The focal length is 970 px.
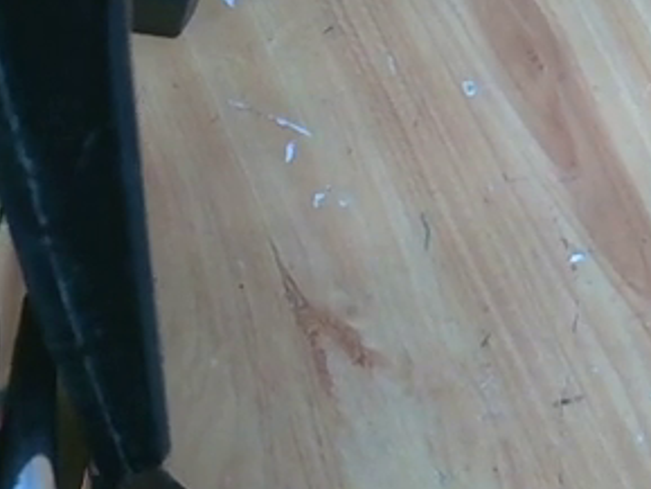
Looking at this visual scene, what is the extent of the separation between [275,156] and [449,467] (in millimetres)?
67

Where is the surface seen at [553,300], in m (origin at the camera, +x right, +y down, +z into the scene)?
(0.042, 0.011, 0.202)

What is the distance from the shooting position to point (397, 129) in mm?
204

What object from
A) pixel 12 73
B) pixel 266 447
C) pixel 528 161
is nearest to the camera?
pixel 12 73

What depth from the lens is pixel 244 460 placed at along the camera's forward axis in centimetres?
17.6

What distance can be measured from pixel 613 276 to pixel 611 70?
44mm

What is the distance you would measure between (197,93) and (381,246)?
0.047 m

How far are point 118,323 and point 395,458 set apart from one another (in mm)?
125

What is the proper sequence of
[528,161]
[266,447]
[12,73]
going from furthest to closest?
[528,161] → [266,447] → [12,73]

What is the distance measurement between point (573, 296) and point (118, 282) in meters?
0.151

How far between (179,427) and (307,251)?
0.042 m

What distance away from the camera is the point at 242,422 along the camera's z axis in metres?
0.178

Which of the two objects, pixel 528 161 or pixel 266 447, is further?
pixel 528 161

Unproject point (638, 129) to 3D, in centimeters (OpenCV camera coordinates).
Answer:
(6.1, -2.3, 21.8)

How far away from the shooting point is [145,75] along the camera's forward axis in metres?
0.193

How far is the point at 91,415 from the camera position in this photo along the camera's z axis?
72 mm

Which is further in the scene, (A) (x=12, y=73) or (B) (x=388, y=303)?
(B) (x=388, y=303)

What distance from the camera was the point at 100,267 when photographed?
0.062m

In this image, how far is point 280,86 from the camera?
200 millimetres

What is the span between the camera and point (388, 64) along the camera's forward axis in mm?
208

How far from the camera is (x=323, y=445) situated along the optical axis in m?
0.181

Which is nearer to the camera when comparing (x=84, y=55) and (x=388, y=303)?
(x=84, y=55)

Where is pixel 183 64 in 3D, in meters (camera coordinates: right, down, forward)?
(-0.029, -0.036, 0.196)
